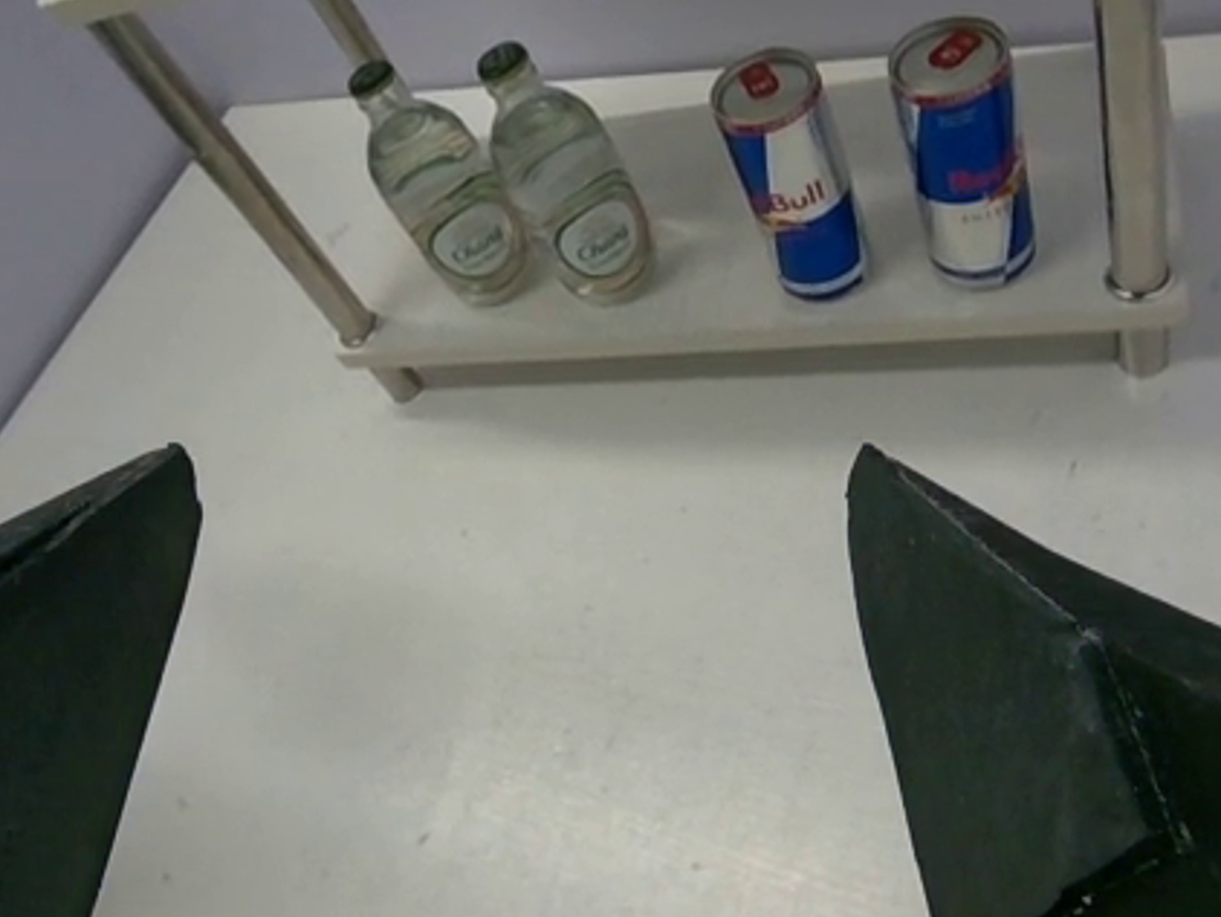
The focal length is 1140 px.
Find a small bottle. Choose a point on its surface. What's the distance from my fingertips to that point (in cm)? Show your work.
Where the fingertips would meet: at (515, 479), depth ~ 14.9 cm
Small bottle: at (554, 154), depth ~ 59.4 cm
Forward = object depth - fingertip depth = 59.4 - 14.9 = 44.5 cm
Right of the fingertips ~ 0.4 cm
Down from the fingertips ~ -11.4 cm
Straight-line distance = sqrt(forward**2 + right**2 + down**2) = sqrt(44.5**2 + 0.4**2 + (-11.4)**2) = 45.9 cm
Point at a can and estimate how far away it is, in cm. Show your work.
Position in the image: (768, 99)
Opposite edges: (745, 189), (842, 161)
Span in the image = sqrt((842 - 745)**2 + (189 - 161)**2) = 101 px
Physical span ~ 4.8 cm
Depth = focal length * physical span / span in the image = 1140 * 4.8 / 101 = 54.2 cm
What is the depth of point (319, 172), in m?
1.014
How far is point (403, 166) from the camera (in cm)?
64.0
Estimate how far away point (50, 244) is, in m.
1.007
